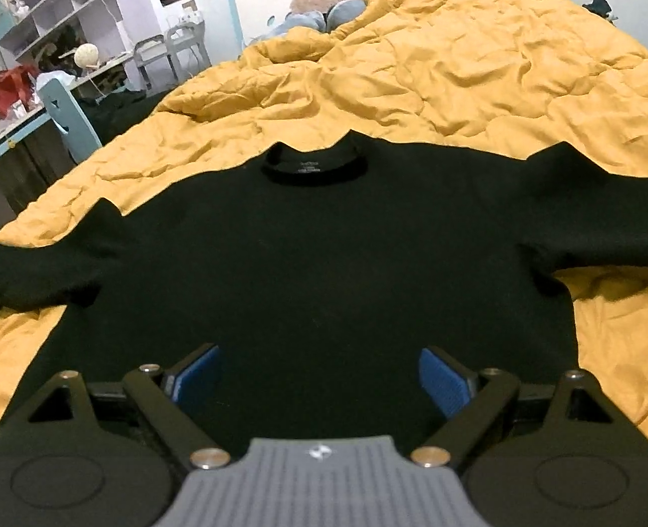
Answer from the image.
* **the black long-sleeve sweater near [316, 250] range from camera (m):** 0.37
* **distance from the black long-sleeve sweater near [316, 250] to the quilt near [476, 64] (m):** 0.47
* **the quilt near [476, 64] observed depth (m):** 0.55
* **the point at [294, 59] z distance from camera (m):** 1.01
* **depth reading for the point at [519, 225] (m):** 0.31
